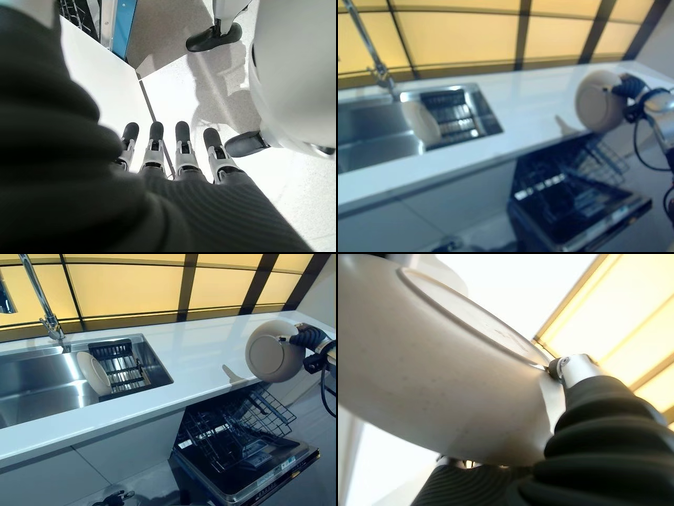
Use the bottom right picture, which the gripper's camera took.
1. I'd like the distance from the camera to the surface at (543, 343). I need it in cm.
71.4
